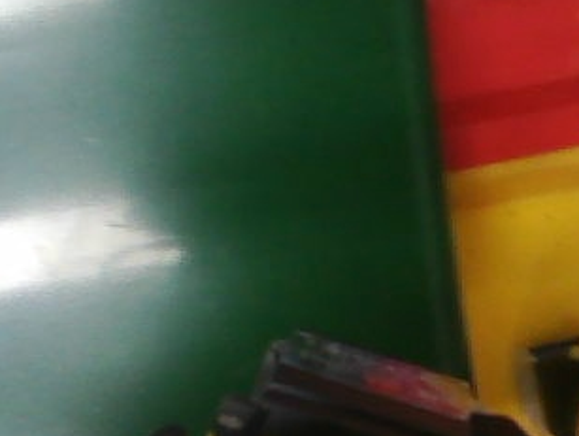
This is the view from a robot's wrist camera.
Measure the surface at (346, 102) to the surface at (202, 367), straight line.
~0.080 m
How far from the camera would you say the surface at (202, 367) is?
~0.244 m
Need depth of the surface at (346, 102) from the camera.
~0.247 m
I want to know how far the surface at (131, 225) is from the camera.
~0.243 m
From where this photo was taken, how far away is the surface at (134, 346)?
~0.243 m
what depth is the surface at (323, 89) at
~0.247 m
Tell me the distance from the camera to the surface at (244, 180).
~0.245 m
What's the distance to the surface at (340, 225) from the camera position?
~0.248 m
